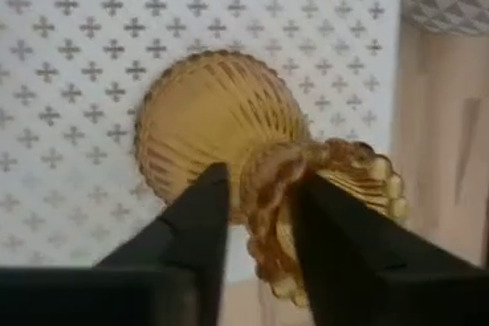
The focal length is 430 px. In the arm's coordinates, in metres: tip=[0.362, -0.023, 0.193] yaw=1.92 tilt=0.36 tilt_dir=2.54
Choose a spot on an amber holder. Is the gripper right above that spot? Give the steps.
Amber holder: pixel (220, 114)
Spot straight below the gripper: (260, 181)
Gap right in the image ≈ 0.000 m
Gap up in the image ≈ 0.012 m
Image right, in the arm's axes = (cos(yaw), sin(yaw)) = (cos(1.92), sin(1.92)) = (-0.342, 0.940)
Image up, in the arm's axes = (-sin(yaw), cos(yaw)) = (-0.940, -0.342)
Move = gap right × image right + gap up × image up = 0.000 × (-0.342, 0.940) + 0.012 × (-0.940, -0.342) = (-0.011, -0.004) m
Target = tip + move = (0.362, -0.023) + (-0.011, -0.004) = (0.351, -0.027) m
Distance to move = √((-0.011)² + (-0.004)²) = 0.012 m
Lined up (within 0.02 m)? 0.012 < 0.02, so yes
